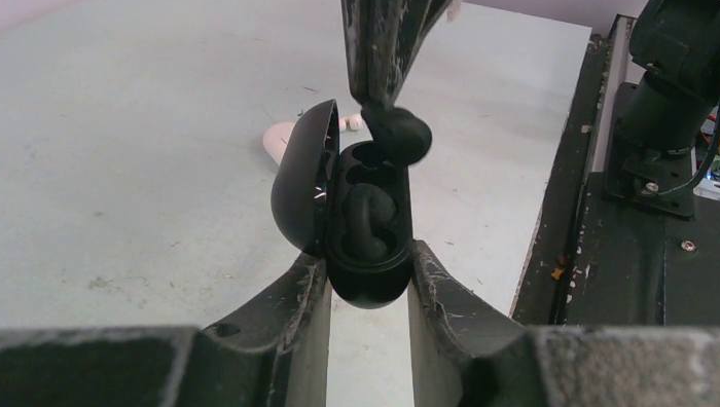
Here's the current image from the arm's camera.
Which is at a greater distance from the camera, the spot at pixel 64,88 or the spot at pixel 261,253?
spot at pixel 64,88
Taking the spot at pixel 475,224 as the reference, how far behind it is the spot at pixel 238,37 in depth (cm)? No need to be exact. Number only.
23
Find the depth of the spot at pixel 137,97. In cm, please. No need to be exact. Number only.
48
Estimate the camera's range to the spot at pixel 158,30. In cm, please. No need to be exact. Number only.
60
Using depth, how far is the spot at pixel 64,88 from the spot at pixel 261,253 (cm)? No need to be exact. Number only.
34
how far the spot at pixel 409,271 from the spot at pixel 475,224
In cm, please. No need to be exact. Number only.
25
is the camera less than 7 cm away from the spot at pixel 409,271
Nope
